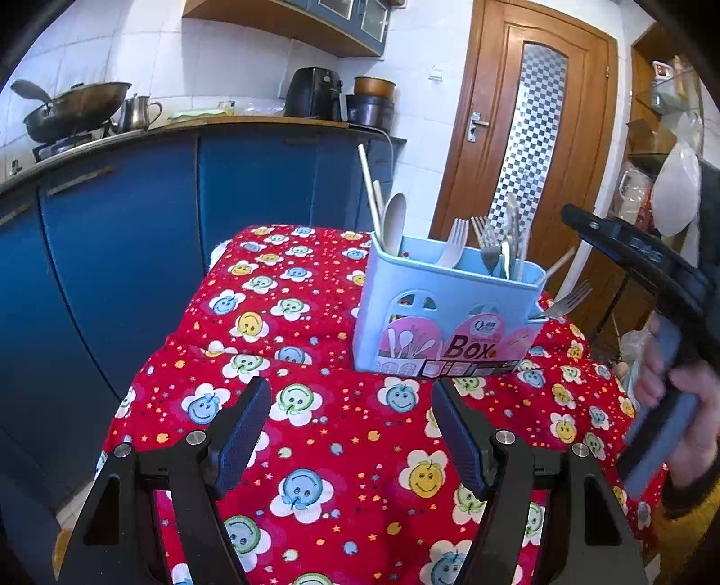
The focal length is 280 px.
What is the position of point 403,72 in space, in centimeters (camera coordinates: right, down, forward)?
(28.6, -135.5, 114.9)

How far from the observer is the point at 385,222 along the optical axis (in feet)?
0.71

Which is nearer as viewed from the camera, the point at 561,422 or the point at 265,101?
the point at 561,422

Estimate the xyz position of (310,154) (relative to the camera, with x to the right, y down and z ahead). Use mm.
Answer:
(-147, -518, 829)

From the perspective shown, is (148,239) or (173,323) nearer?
(148,239)

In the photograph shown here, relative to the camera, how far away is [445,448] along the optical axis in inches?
7.35

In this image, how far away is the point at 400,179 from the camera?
151.2 cm

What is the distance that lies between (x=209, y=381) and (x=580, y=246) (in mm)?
1701

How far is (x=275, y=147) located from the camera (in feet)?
2.24

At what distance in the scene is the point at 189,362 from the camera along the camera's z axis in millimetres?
214

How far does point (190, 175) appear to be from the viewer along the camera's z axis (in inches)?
19.75

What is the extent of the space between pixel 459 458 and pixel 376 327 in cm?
15.0

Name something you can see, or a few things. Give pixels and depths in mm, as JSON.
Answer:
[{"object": "spoon", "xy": [395, 221], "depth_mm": 223}, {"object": "blue box", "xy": [446, 315], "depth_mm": 212}, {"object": "tablecloth", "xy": [315, 432], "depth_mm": 188}]

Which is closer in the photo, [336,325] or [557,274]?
[336,325]

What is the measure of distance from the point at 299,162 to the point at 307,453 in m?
0.86

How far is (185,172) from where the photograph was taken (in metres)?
0.48

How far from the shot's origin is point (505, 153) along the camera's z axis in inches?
45.14

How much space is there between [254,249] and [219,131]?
382 millimetres
